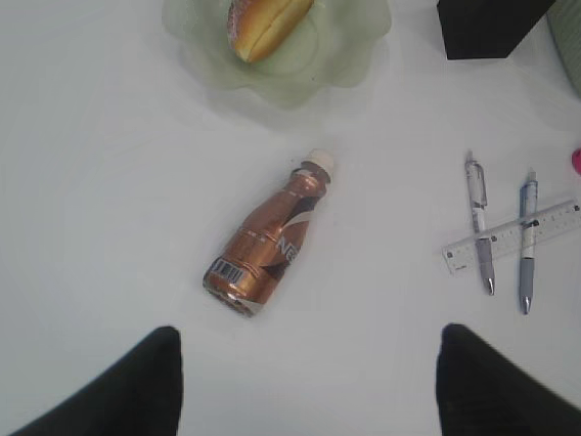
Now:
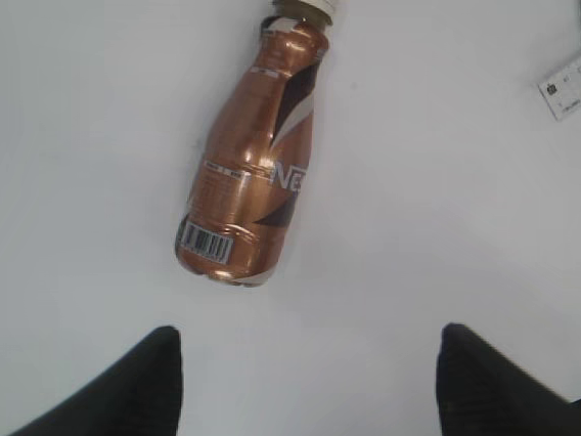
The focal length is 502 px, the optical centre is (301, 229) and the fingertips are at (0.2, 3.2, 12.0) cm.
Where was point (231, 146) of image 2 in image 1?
[260, 222]
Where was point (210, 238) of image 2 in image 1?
[231, 269]
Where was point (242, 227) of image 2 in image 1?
[253, 266]
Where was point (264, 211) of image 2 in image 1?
[268, 262]
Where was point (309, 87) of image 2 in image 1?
[310, 207]
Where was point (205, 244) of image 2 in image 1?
[227, 271]
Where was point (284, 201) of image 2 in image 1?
[281, 262]
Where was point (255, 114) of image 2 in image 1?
[278, 210]
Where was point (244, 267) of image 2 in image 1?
[246, 292]
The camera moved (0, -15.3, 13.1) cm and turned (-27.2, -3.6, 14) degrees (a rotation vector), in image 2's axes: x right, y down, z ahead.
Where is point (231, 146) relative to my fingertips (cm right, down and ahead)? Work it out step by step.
In image 1: (260, 222)
Lens distortion: small
Corrected for the turn = (260, 222) rotated by (27.2, 3.6, -14) degrees = (256, -27)
Shift in y = -27 - 146 = -173 px
Pixels from centre = -27 - 229 = -256 px
Depth = (focal length * move down - pixels from centre * move ahead) / shift = (502 * (-15.3) - (-256) * 13.1) / (-173) = (-7680.6 - (-3353.6)) / (-173) = -4327 / (-173) = 25.0 cm
Right of the camera = (x - centre x) * depth / focal length = (231 - 301) * 25.0 / 502 = -3.5 cm
Down from the camera = (y - centre y) * depth / focal length = (146 - 229) * 25.0 / 502 = -4.1 cm
From the fingertips = (right, down, depth) - fingertips = (-3.5, -4.1, 25.0) - (0.2, 3.2, 12.0) = (-3.7, -7.3, 13.0) cm
Between the fingers? no
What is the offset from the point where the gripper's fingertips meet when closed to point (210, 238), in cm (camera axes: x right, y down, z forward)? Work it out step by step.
In image 1: (231, 269)
Lens distortion: small
Corrected for the turn = (231, 269) rotated by (27.2, 3.6, -14) degrees = (241, 36)
Shift in y = 36 - 238 = -202 px
Pixels from centre = 36 - 229 = -193 px
Depth = (focal length * move down - pixels from centre * move ahead) / shift = (502 * (-15.3) - (-193) * 13.1) / (-202) = (-7680.6 - (-2528.3)) / (-202) = -5152.3 / (-202) = 25.5 cm
Right of the camera = (x - centre x) * depth / focal length = (210 - 301) * 25.5 / 502 = -4.6 cm
Down from the camera = (y - centre y) * depth / focal length = (238 - 229) * 25.5 / 502 = 0.5 cm
From the fingertips = (right, down, depth) - fingertips = (-4.6, 0.5, 25.5) - (0.2, 3.2, 12.0) = (-4.8, -2.7, 13.5) cm
Between the fingers? no
